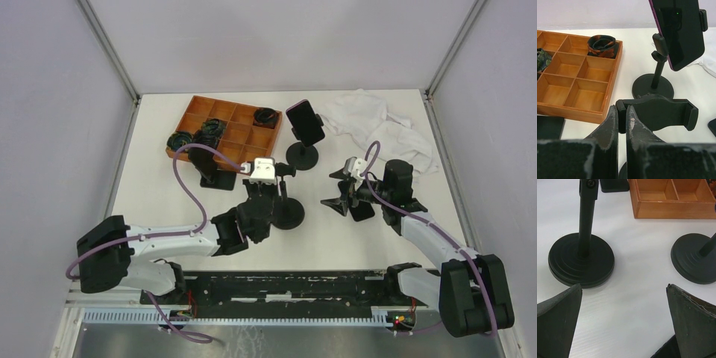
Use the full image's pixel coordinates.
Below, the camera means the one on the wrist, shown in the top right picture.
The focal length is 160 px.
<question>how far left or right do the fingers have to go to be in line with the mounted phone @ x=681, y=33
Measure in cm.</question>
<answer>right 9.1 centimeters</answer>
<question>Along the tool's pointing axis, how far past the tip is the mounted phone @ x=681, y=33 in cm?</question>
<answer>14.7 centimeters</answer>
